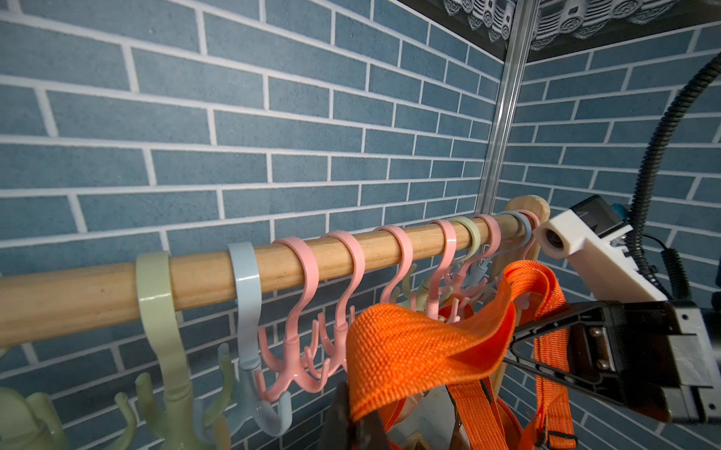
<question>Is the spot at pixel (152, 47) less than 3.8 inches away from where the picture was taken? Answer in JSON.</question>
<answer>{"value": false}</answer>
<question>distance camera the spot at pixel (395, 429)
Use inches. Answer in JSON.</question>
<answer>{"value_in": 25.0}</answer>
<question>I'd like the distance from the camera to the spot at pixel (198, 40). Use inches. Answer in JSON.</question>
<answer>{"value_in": 10.1}</answer>
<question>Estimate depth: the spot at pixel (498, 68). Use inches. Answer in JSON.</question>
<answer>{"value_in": 22.4}</answer>
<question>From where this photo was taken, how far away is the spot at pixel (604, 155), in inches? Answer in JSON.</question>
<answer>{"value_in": 19.5}</answer>
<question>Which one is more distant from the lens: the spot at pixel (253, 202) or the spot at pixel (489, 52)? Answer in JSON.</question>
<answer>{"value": "spot at pixel (489, 52)"}</answer>
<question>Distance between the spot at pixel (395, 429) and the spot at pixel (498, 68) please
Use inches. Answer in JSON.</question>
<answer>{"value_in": 33.0}</answer>
